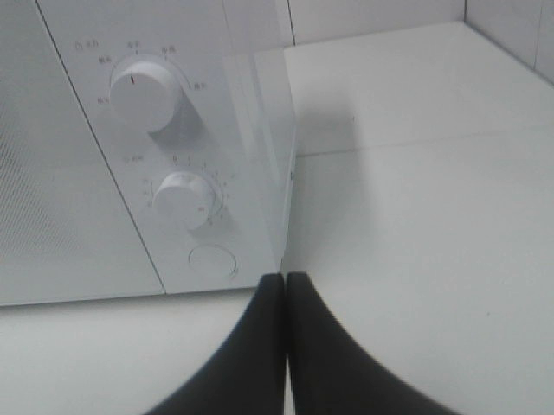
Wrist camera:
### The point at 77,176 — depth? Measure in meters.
0.288

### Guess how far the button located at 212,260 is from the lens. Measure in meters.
0.324

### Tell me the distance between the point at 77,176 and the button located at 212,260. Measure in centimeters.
11.0

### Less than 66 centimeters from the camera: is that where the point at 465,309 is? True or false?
true

